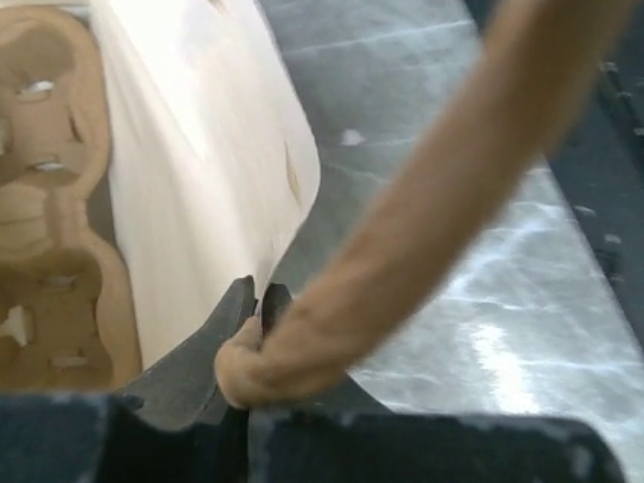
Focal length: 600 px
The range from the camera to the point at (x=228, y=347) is 0.100m.
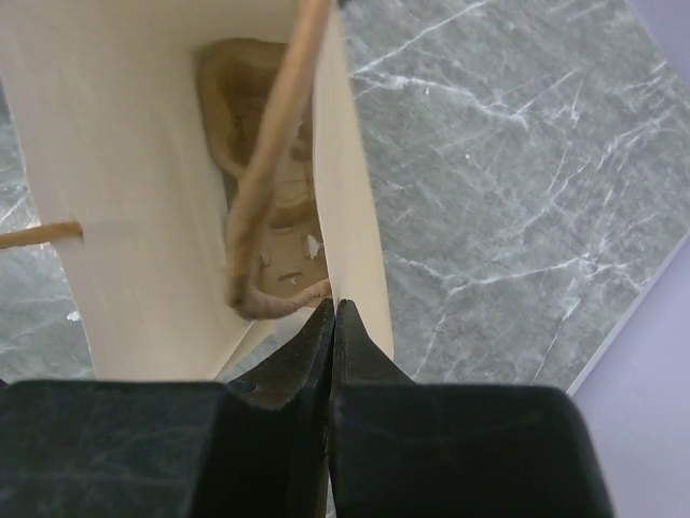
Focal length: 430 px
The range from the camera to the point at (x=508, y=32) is 0.446m.
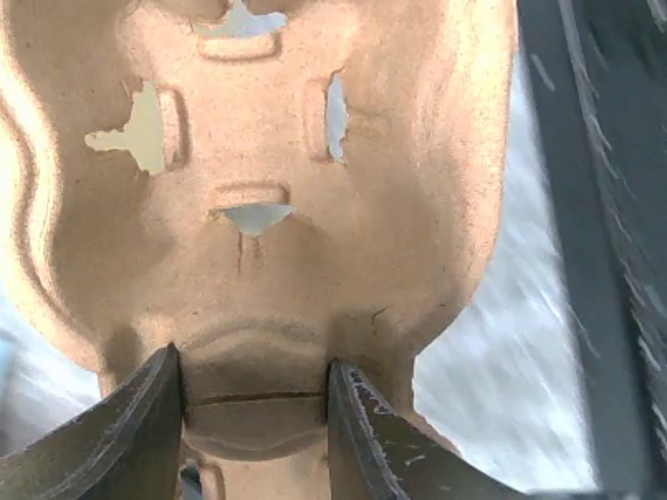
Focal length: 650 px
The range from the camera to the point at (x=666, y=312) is 0.390m.
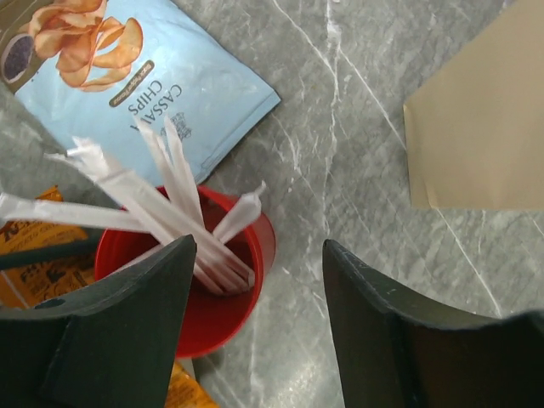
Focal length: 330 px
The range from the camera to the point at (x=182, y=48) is 0.332m.
